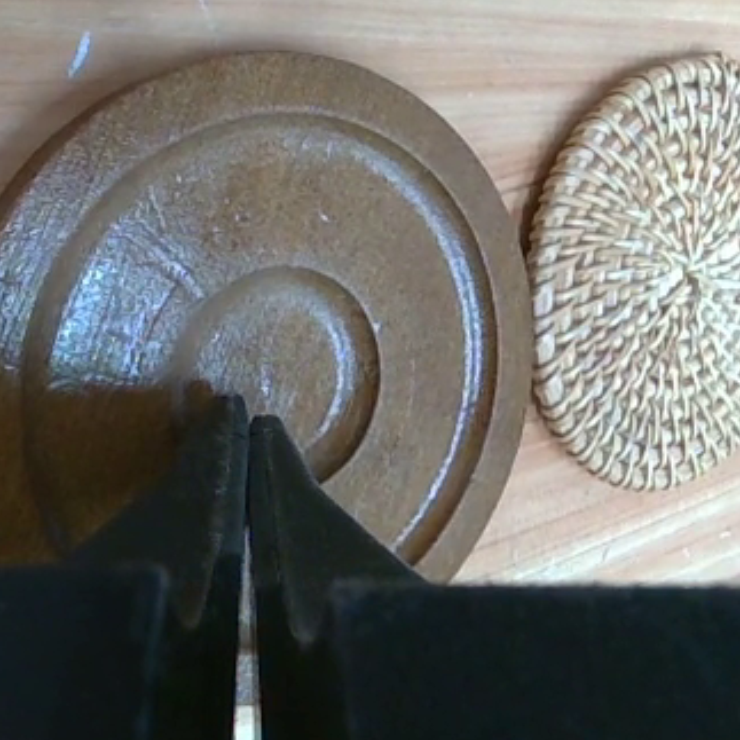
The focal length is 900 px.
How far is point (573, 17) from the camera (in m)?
0.182
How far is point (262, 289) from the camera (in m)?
0.147
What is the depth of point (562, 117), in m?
0.184
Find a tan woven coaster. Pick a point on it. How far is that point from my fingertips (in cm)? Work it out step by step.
Where the fingertips would meet: at (245, 426), depth: about 14.9 cm
Tan woven coaster: at (672, 232), depth: about 19.6 cm
Forward = object depth - fingertip depth = 19.6 - 14.9 = 4.7 cm
Right of the fingertips: about 9.4 cm
Down from the fingertips: about -3.7 cm
Distance = sqrt(forward^2 + right^2 + down^2) = sqrt(4.7^2 + 9.4^2 + (-3.7)^2) = 11.1 cm
